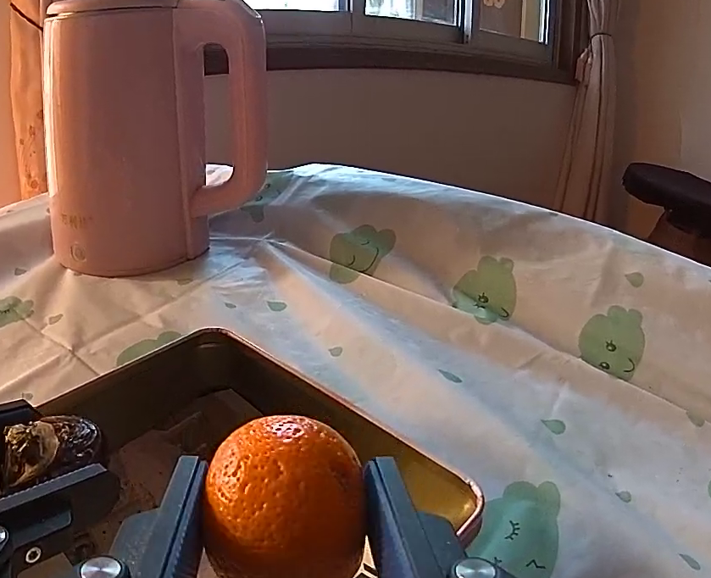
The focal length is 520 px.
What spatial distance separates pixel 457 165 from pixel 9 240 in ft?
5.013

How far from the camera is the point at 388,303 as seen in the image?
33.8cm

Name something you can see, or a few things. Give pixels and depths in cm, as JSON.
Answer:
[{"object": "tray", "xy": [455, 490], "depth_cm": 16.5}, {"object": "orange", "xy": [286, 515], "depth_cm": 9.2}, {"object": "dark fruit", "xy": [40, 447], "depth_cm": 12.6}]

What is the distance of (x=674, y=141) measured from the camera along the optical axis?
2.006m

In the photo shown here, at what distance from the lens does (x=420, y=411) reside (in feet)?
0.833

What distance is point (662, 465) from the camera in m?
0.231

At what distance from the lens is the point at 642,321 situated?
30.0 centimetres

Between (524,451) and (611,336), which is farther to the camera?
(611,336)

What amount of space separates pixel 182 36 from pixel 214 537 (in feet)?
1.095

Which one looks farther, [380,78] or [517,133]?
[517,133]

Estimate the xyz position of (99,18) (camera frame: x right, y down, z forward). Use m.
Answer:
(-0.165, -0.190, 0.289)

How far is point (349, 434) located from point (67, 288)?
0.265 meters

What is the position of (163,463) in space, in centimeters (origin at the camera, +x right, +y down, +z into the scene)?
(-8.5, 7.7, 21.1)

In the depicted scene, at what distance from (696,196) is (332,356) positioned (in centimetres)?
185.6

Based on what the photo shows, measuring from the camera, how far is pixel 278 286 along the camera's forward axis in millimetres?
359

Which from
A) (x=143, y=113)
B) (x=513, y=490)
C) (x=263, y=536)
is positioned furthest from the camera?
(x=143, y=113)

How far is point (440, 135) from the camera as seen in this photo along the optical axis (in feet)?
5.296

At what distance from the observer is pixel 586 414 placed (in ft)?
0.863
